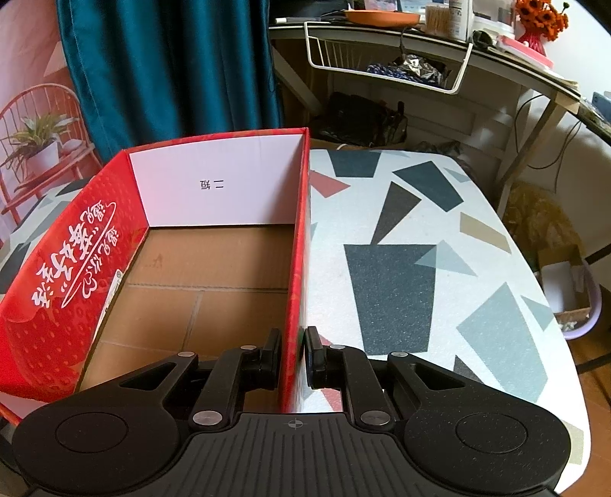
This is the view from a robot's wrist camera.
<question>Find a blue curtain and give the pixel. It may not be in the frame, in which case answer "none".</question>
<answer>column 167, row 72</answer>
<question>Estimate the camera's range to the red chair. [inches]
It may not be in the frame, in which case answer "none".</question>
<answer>29.5 in</answer>
